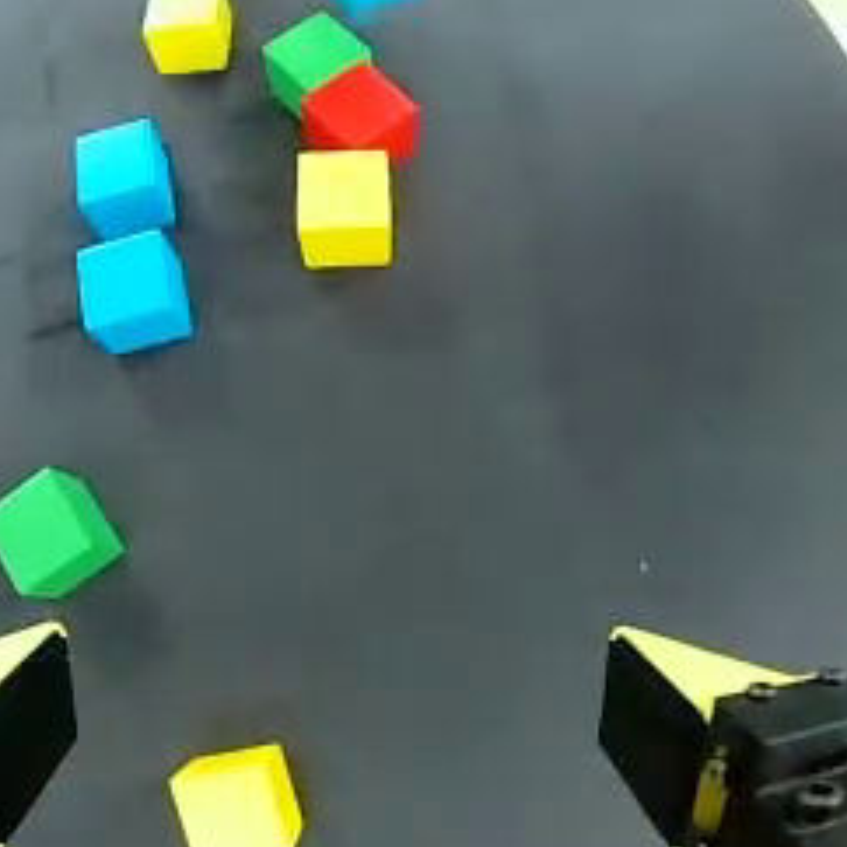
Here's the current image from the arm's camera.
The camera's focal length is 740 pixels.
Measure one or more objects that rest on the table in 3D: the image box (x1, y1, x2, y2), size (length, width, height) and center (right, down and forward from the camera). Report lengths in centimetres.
- yellow cube: [294, 150, 392, 270]; [3.1, 2.7, 3.0]; [-2.6, -7.0, 24.5] cm
- red cube: [301, 63, 420, 161]; [3.5, 3.2, 3.0]; [-2.2, -10.4, 25.3] cm
- green cube: [262, 14, 371, 119]; [3.6, 2.9, 3.0]; [-3.9, -13.2, 25.9] cm

